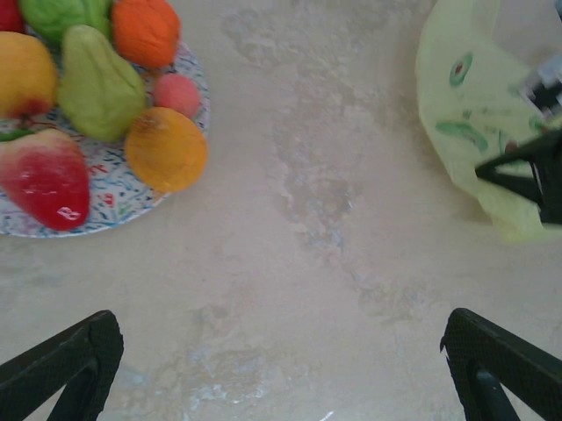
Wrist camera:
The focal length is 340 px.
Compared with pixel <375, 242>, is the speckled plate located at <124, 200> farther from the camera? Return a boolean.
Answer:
False
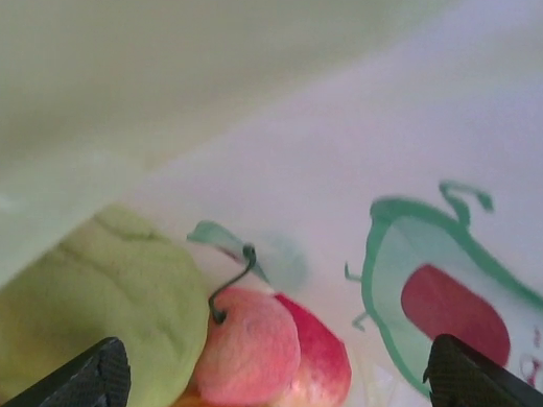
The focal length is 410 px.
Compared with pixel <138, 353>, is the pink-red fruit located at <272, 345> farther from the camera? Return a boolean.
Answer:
True
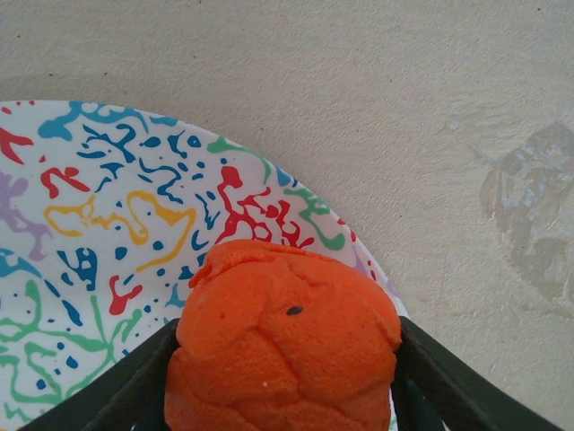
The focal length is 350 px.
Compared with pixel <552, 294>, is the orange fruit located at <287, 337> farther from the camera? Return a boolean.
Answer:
False
